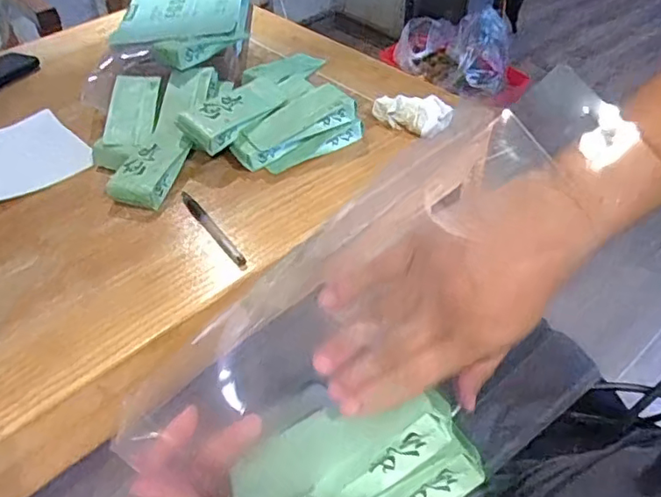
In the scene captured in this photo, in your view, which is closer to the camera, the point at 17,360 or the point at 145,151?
the point at 17,360

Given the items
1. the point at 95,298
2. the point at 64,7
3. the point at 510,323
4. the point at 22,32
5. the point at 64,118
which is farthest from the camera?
the point at 64,7

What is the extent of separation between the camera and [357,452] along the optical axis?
0.315 meters

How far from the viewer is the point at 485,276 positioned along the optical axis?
1.018 ft

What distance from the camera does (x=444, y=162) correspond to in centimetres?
69.2

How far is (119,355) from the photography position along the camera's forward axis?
490mm

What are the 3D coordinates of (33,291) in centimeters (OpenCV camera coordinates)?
(-28.5, 4.2, 54.1)

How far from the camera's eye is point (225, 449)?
0.352m

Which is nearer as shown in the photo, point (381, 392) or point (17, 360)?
point (381, 392)

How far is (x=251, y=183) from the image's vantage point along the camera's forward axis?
65.0cm

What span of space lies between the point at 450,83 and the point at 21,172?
4.995 ft

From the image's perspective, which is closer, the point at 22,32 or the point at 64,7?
the point at 22,32

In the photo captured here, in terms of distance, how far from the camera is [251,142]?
0.661m

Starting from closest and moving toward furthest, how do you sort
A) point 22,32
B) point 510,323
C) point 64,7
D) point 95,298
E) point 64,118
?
point 510,323, point 95,298, point 64,118, point 22,32, point 64,7

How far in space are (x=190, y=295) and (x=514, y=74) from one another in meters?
1.788

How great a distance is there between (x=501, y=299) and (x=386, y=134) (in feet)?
1.443

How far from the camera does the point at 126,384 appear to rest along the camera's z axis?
50.2cm

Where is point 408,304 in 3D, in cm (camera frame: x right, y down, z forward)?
(4.4, 3.2, 32.2)

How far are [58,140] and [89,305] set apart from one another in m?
0.307

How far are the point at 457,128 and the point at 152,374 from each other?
462 millimetres

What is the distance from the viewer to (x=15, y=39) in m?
1.404

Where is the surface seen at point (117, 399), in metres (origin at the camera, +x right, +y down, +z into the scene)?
(-0.191, 0.135, 0.504)

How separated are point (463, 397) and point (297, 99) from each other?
46.3 cm
